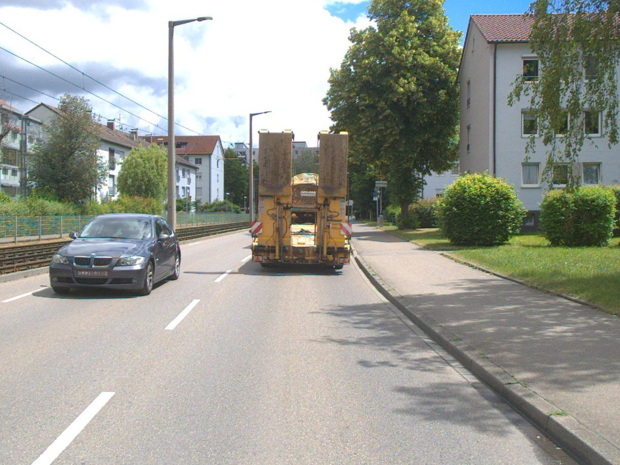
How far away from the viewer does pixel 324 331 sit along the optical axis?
8.92m

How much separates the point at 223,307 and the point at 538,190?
2678 centimetres

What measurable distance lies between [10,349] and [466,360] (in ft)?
16.1

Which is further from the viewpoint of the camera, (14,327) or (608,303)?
(608,303)

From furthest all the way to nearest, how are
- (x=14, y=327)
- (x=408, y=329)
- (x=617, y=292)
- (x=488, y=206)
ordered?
(x=488, y=206) → (x=617, y=292) → (x=408, y=329) → (x=14, y=327)

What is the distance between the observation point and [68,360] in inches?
263

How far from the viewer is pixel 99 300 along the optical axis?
36.6ft

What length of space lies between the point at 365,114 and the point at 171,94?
16511mm

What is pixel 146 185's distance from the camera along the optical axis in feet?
225

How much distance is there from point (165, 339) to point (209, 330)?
0.90 metres

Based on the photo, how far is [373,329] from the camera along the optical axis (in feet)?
29.6

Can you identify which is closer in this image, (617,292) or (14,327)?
(14,327)

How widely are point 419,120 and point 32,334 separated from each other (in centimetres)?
3787

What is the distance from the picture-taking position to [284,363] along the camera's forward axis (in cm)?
691

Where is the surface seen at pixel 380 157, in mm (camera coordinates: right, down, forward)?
(5089, -5186, 49057)

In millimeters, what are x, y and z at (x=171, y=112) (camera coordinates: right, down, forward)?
(-6240, -5138, 30147)

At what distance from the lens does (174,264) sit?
14.4 meters

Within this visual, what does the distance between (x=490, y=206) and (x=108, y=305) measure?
697 inches

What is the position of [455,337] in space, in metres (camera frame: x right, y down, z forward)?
(1.72, 1.19, 8.10)

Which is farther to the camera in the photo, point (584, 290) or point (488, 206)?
point (488, 206)

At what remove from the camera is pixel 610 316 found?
9.23m

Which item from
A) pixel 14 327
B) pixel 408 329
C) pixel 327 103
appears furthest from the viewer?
pixel 327 103

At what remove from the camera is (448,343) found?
26.6 ft
